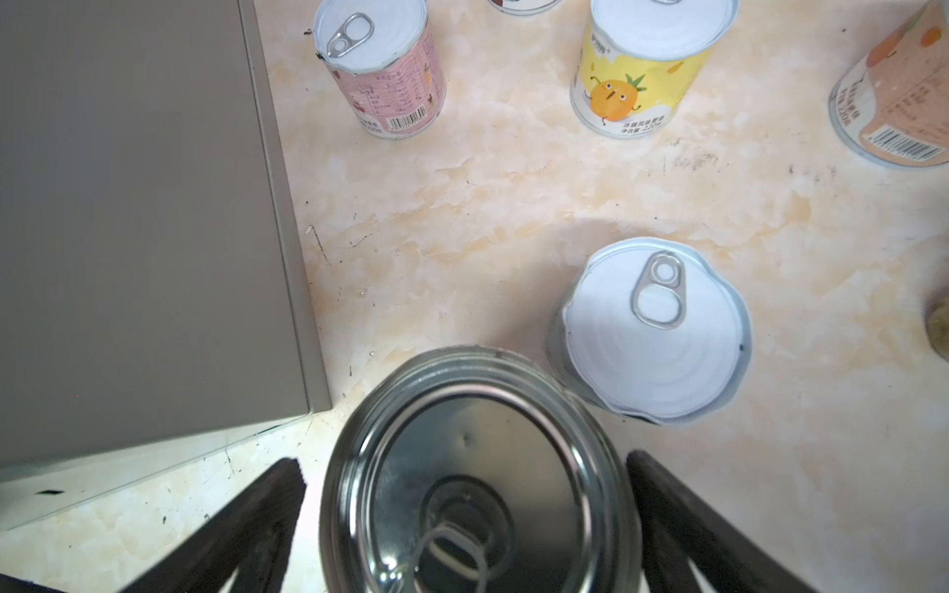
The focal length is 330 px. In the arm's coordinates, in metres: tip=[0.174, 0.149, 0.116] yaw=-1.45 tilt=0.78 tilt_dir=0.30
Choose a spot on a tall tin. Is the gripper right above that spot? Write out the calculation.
Tall tin: pixel (462, 405)
Going straight down, the gripper lands at: (457, 470)
Error right in the image ≈ 0.003 m
Error up in the image ≈ 0.017 m
Image right, in the arm's axes = (cos(yaw), sin(yaw)) = (cos(-1.45), sin(-1.45)) = (0.121, -0.993)
Image up, in the arm's axes = (-sin(yaw), cos(yaw)) = (0.993, 0.121)
Move = error right · image right + error up · image up = 0.003 · (0.121, -0.993) + 0.017 · (0.993, 0.121) = (0.017, -0.001) m
Goal = tip + move = (0.174, 0.149) + (0.017, -0.001) = (0.191, 0.148) m
Distance to move = √(0.017² + (-0.001)²) = 0.017 m
Lined up (within 0.02 m)? 0.017 < 0.02, so yes
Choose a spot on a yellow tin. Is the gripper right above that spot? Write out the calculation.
Yellow tin: pixel (641, 67)
Going straight down, the gripper lands at: (457, 470)
Error right in the image ≈ 0.093 m
Error up in the image ≈ 0.175 m
Image right, in the arm's axes = (cos(yaw), sin(yaw)) = (cos(-1.45), sin(-1.45)) = (0.121, -0.993)
Image up, in the arm's axes = (-sin(yaw), cos(yaw)) = (0.993, 0.121)
Move = error right · image right + error up · image up = 0.093 · (0.121, -0.993) + 0.175 · (0.993, 0.121) = (0.185, -0.071) m
Goal = tip + move = (0.174, 0.149) + (0.185, -0.071) = (0.359, 0.078) m
Distance to move = √(0.185² + (-0.071)²) = 0.198 m
Lined up (within 0.02 m)? 0.198 ≥ 0.02, so no
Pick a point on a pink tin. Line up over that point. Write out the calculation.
Pink tin: pixel (384, 72)
Going straight down, the gripper lands at: (457, 470)
Error right in the image ≈ -0.053 m
Error up in the image ≈ 0.196 m
Image right, in the arm's axes = (cos(yaw), sin(yaw)) = (cos(-1.45), sin(-1.45)) = (0.121, -0.993)
Image up, in the arm's axes = (-sin(yaw), cos(yaw)) = (0.993, 0.121)
Move = error right · image right + error up · image up = -0.053 · (0.121, -0.993) + 0.196 · (0.993, 0.121) = (0.188, 0.076) m
Goal = tip + move = (0.174, 0.149) + (0.188, 0.076) = (0.362, 0.225) m
Distance to move = √(0.188² + 0.076²) = 0.203 m
Lined up before moving (within 0.02 m)? 0.203 ≥ 0.02, so no
